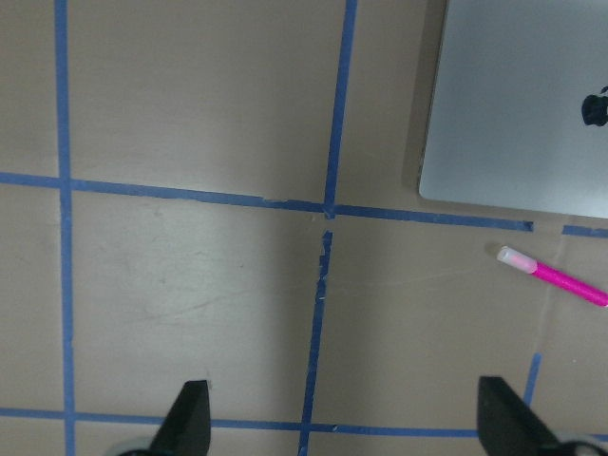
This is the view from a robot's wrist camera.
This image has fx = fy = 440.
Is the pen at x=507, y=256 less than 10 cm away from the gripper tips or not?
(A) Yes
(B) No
B
